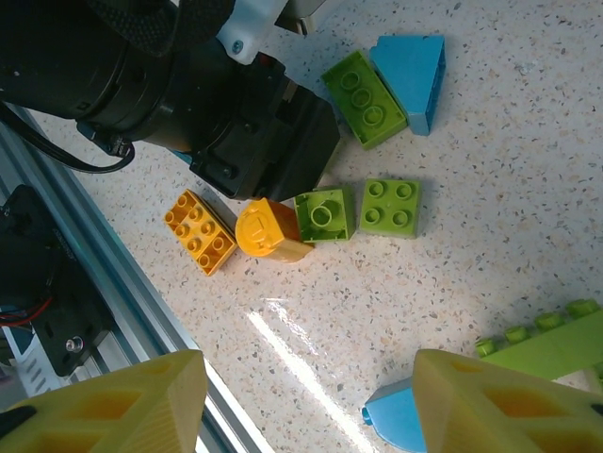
> Is more or less of the blue brick seen at [409, 63] found on the photo's left half than on its right half?
less
> To push the blue brick seen at [409, 63] toward the gripper, which side of it should your hand go on, right or left, as seen from the camera?
right
